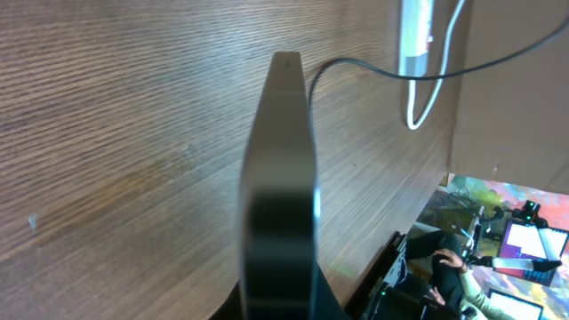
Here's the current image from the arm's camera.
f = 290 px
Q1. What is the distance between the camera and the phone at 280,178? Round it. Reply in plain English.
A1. About 5cm from the camera.

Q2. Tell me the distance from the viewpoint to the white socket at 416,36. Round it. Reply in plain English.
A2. I'd say 38cm.

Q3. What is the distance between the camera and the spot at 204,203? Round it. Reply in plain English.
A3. It's roughly 20cm from the lens.

